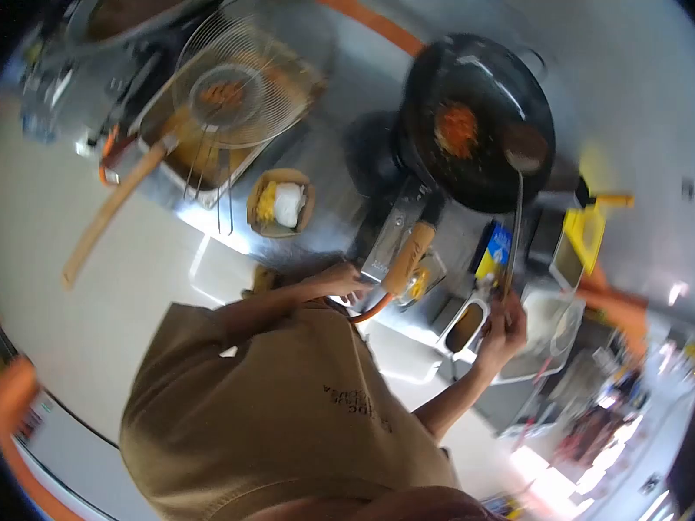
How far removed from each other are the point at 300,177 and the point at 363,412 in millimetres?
427

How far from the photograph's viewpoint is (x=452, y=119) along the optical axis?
504 millimetres

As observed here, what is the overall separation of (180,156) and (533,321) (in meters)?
1.251

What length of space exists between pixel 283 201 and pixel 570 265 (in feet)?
3.568

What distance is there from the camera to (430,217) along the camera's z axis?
1.437 feet

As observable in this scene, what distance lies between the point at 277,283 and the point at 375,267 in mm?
263

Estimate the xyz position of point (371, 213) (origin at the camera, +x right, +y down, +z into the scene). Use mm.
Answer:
(61, -118, 660)

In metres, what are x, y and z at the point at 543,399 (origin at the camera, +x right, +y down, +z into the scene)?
(1.058, 0.768, 1.010)

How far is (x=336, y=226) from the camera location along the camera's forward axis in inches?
24.73

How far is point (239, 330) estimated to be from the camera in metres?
0.408

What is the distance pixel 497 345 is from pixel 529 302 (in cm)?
63.3

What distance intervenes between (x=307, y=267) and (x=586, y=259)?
978 millimetres

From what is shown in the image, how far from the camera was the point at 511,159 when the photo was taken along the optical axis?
40.3 cm

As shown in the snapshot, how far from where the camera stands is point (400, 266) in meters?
0.420

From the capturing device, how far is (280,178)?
0.501m

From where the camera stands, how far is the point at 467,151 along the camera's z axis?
52.3 cm

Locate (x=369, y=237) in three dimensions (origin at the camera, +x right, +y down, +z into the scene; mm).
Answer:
(57, -60, 690)

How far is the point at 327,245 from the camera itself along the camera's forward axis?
2.050ft
